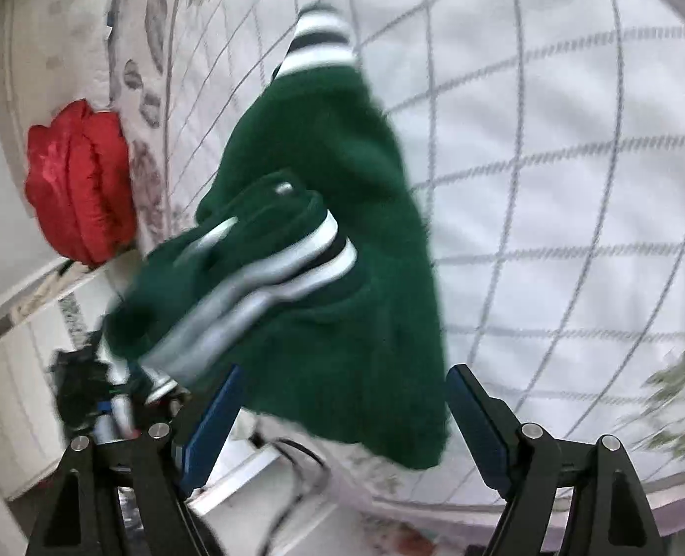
1. I'd like to know which is nearer the camera: the spot at <580, 202> or the spot at <423, 141>.
a) the spot at <580, 202>
b) the spot at <423, 141>
a) the spot at <580, 202>
2. Measure how far the spot at <525, 375> and the spot at <477, 491> are from each other.
a) 0.174 m
b) 0.245 m
b) 0.245 m
3. Which is further into the scene, the spot at <570, 137> or the spot at <392, 28>?
a) the spot at <392, 28>
b) the spot at <570, 137>
a) the spot at <392, 28>
4. Check whether the spot at <477, 491> lies at a greater depth than the spot at <525, 375>.
a) Yes
b) No
a) Yes
5. Kindly provide the distance between the spot at <580, 202> and the spot at <570, 137>.
a) 0.069 m
b) 0.122 m
c) 0.217 m
d) 0.039 m
d) 0.039 m
6. How far back from the lens is the spot at <520, 360>?
a) 0.318 m
b) 0.069 m
c) 0.191 m
d) 0.114 m
c) 0.191 m
